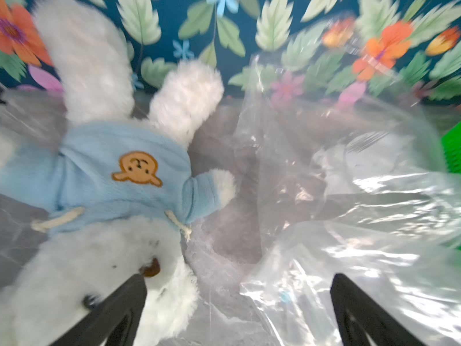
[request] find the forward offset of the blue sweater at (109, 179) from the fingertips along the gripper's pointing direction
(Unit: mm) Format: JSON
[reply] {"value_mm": 81}
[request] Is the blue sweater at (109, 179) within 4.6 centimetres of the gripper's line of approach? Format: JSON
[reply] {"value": false}
